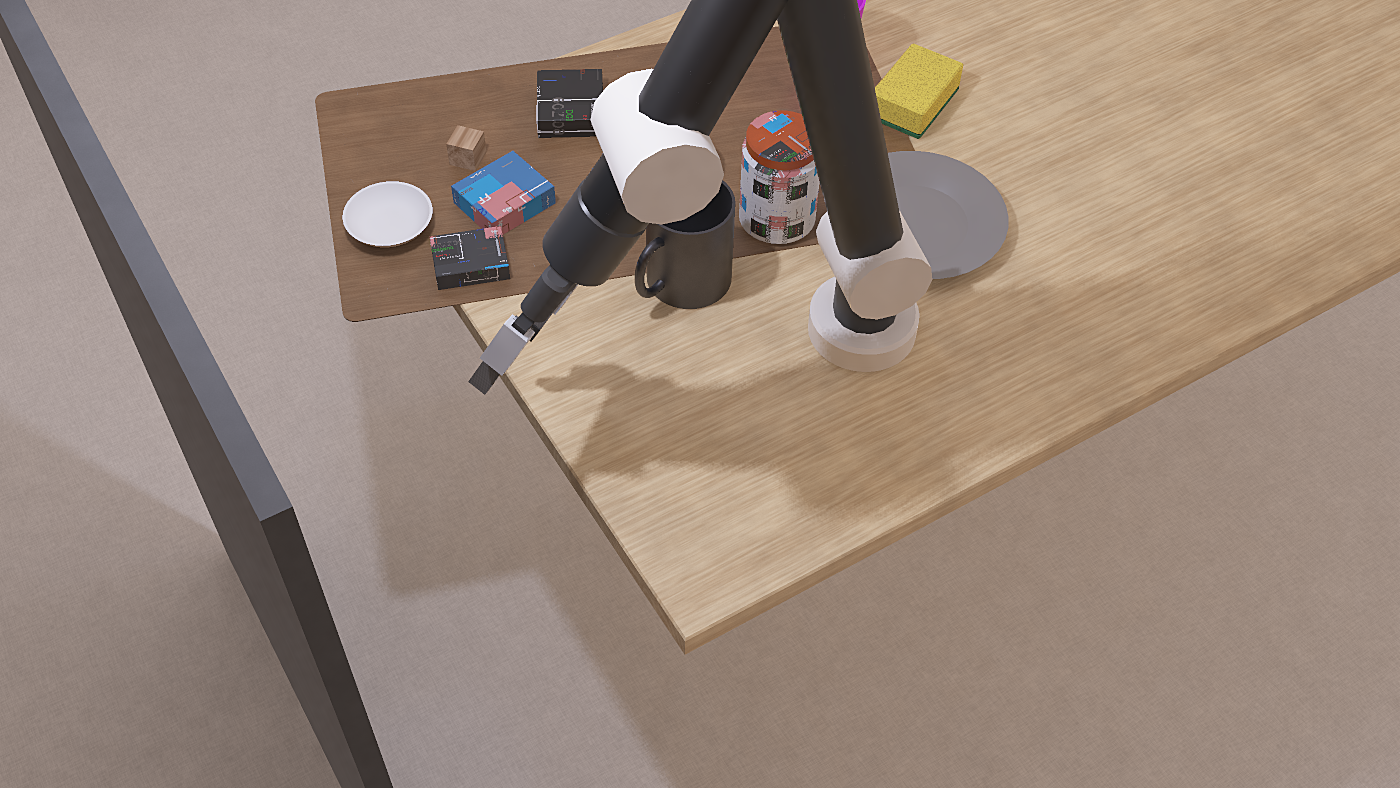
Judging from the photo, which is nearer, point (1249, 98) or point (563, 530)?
point (1249, 98)

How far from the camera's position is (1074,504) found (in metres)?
2.20

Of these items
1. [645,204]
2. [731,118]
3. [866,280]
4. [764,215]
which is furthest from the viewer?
[731,118]

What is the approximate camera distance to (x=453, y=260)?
1557 millimetres

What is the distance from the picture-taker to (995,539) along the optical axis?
2.17m

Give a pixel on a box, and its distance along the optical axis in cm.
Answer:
(503, 193), 160.9 cm

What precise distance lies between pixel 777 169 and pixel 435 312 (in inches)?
40.05

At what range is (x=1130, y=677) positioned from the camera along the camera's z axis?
2.04 metres

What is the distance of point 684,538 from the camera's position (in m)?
1.39

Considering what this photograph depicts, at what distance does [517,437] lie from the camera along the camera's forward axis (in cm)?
226.0

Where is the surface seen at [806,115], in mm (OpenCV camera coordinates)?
(88, -230, 1261)

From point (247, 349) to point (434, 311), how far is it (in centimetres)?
29.0

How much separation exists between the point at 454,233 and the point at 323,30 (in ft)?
4.60

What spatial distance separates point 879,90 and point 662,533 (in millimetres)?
605

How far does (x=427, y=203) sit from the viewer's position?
5.275 ft

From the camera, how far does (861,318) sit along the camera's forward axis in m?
1.47

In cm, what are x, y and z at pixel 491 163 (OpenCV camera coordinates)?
(-22.3, -24.7, 163.5)

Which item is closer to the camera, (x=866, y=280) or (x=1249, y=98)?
(x=866, y=280)

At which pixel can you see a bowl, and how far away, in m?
(387, 214), 1.619 m
